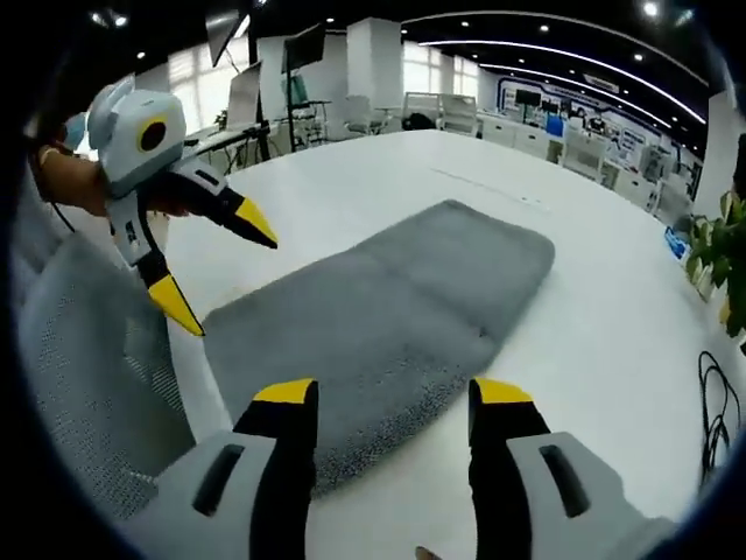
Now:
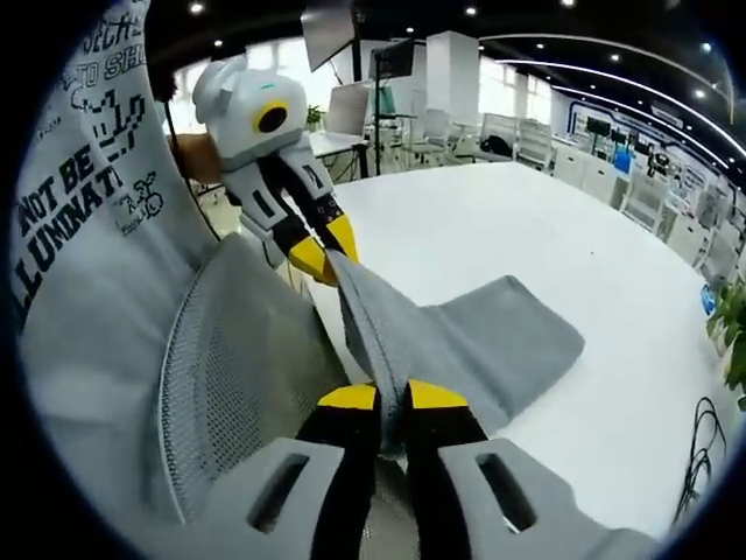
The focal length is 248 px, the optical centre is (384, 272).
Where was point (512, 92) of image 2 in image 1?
[437, 74]
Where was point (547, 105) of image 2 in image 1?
[474, 83]
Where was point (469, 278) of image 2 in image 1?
[343, 241]
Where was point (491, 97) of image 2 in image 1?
[415, 80]
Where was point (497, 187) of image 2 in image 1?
[404, 149]
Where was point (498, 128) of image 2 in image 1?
[420, 107]
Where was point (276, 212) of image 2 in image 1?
moved
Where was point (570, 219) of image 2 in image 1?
[493, 169]
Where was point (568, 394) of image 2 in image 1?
hidden
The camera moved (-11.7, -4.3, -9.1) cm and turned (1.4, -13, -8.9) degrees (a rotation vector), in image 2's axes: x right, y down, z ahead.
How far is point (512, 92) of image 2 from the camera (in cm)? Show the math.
Match in image 1: (437, 74)
Lens distortion: too large to triangulate
Depth by eye ≈ 414.6 cm
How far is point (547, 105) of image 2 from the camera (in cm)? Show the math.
Match in image 1: (474, 83)
Lens distortion: too large to triangulate
Depth by eye ≈ 429.4 cm
